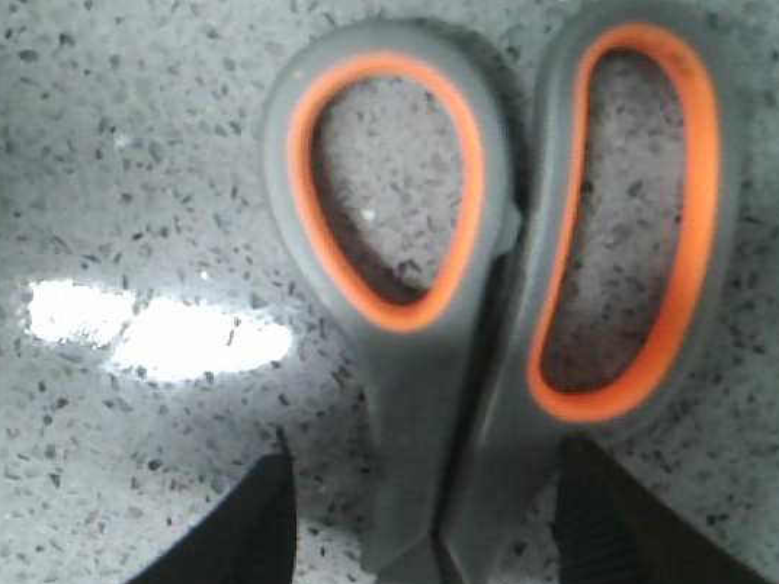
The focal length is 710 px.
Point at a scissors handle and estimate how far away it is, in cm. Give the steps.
Pixel: (522, 422)
Edge pixels: (515, 286), (705, 328)
Size in the image = √((705 - 515)² + (328 - 286)²) = 195 px
Real size ≈ 3.2 cm
Distance = focal length · real size / size in the image = 710 · 3.2 / 195 = 11.7 cm
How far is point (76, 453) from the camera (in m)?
0.134
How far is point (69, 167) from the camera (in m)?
0.126
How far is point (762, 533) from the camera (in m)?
0.135
